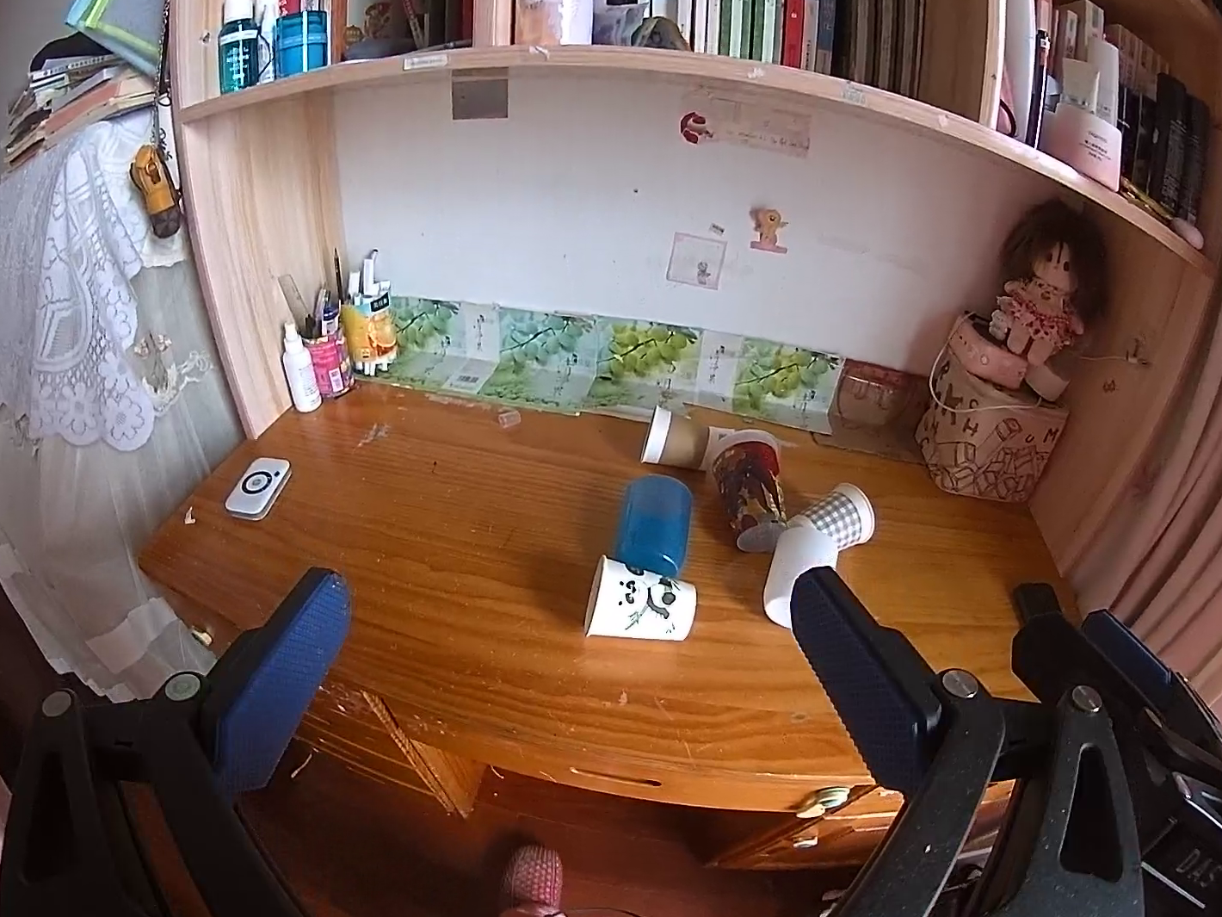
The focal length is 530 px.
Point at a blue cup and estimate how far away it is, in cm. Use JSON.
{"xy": [655, 525], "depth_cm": 49.3}
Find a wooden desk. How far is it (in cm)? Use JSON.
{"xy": [427, 534], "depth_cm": 54.0}
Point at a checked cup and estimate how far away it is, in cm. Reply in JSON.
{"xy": [844, 518], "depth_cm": 48.7}
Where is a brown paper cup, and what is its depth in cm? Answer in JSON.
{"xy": [676, 436], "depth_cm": 60.6}
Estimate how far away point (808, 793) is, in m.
0.351
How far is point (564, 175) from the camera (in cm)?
65.2
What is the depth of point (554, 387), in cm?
78.3
